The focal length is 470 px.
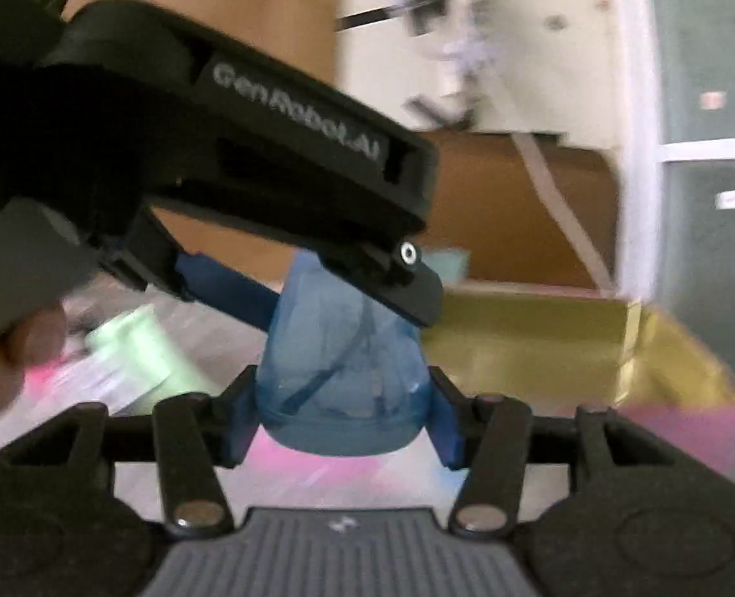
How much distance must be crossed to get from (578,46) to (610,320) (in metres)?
0.41

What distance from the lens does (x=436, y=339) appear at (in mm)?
561

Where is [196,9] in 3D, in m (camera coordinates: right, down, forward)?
(-0.231, -0.391, 0.537)

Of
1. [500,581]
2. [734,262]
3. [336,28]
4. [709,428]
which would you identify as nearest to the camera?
[500,581]

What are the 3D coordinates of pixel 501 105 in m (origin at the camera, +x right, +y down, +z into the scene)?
(0.190, -0.266, 0.615)

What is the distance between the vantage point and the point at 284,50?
570 mm

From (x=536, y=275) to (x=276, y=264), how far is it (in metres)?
0.36

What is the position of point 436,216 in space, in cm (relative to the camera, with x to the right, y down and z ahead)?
(9.2, -10.7, 62.3)

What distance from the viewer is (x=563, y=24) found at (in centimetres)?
59.0

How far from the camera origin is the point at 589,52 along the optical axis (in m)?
0.60

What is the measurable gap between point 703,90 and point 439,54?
370 millimetres

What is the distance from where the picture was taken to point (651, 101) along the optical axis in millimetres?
566

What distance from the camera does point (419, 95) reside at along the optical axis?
60.7 cm

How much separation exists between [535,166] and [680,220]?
0.23m

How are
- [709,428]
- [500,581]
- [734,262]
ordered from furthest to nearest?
[734,262], [709,428], [500,581]

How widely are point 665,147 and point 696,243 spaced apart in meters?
0.15

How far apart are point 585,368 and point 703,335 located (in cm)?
20.2

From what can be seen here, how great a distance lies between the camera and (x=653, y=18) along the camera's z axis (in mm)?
521

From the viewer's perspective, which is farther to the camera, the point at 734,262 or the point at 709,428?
the point at 734,262

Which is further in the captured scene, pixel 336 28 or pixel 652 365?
pixel 336 28

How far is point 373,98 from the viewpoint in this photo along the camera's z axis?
0.60 m

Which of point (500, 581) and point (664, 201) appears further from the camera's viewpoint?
point (664, 201)

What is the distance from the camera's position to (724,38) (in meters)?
0.40
